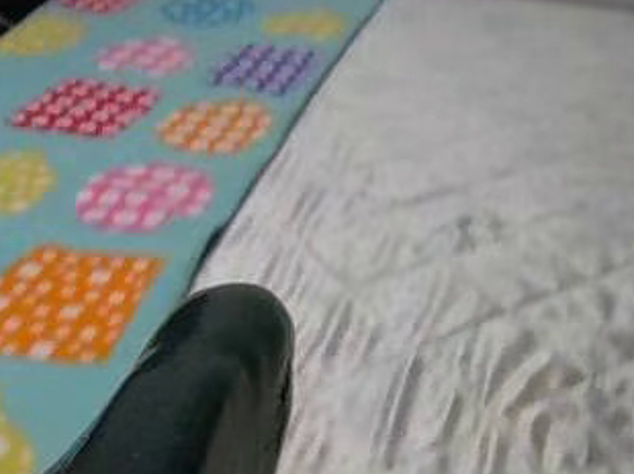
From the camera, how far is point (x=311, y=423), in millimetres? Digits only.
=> 593
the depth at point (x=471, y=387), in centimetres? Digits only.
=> 61.6
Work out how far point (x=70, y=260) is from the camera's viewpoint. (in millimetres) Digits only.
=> 769
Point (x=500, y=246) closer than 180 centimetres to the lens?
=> Yep
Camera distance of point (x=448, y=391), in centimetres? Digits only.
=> 61.4
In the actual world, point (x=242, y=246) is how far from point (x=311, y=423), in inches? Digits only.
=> 9.4
